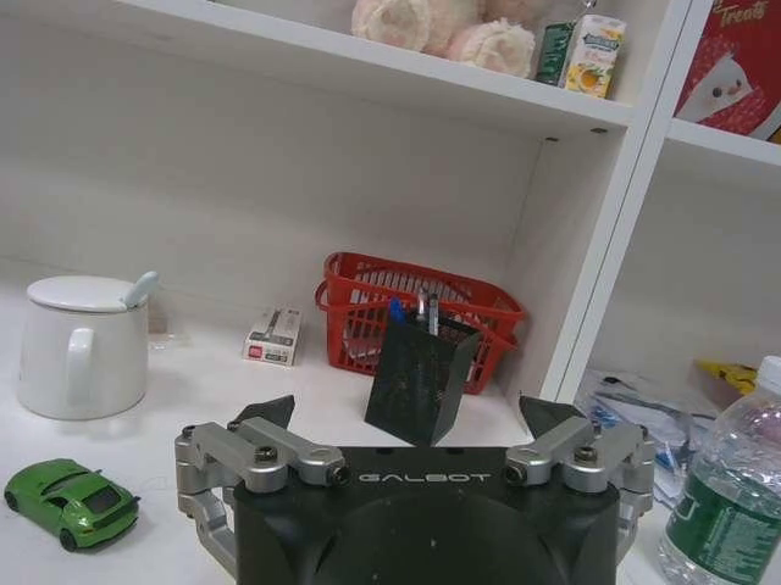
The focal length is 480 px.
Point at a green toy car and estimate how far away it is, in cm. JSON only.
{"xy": [64, 496], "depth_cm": 25.9}
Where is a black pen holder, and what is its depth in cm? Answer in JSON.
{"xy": [424, 366], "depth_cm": 41.9}
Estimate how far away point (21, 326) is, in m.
0.486
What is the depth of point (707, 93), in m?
0.561
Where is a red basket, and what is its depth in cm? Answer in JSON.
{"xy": [350, 313], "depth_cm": 52.8}
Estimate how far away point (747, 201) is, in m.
0.671
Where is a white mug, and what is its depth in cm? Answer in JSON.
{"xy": [86, 352], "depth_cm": 32.5}
